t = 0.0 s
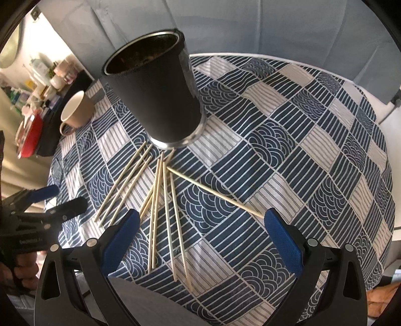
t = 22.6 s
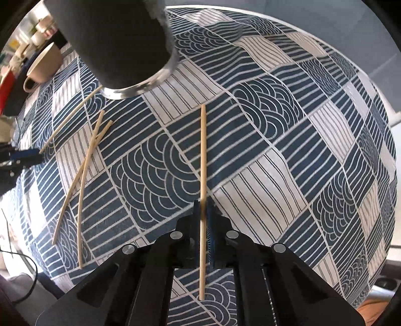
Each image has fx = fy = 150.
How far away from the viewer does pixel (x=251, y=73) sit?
Pixel (x=251, y=73) sits about 15.4 centimeters away.
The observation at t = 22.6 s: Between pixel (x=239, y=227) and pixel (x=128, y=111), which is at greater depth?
Probably pixel (x=128, y=111).
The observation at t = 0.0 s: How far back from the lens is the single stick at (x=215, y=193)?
I'd say 21.7 centimeters.
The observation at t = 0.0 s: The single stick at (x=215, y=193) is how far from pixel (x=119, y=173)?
Approximately 18.0 centimeters.
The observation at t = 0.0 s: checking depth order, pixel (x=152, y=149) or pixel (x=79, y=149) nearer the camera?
Pixel (x=152, y=149), by the look of it.
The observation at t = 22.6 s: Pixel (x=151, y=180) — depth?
I'd estimate 13.3 centimeters.
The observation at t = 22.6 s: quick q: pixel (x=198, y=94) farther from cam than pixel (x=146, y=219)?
Yes
